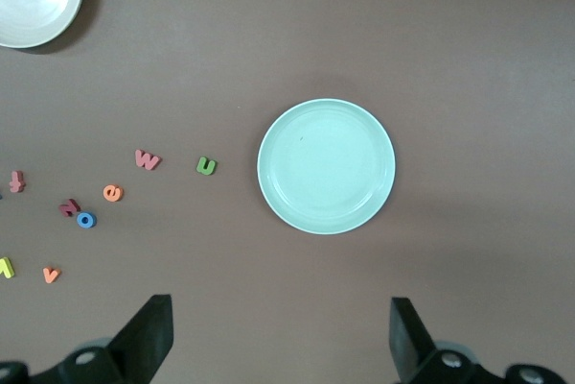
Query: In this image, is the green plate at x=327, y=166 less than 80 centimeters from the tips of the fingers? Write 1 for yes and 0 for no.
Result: 1
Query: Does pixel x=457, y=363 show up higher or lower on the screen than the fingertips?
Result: lower
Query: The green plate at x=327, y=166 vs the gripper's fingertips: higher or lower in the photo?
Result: higher
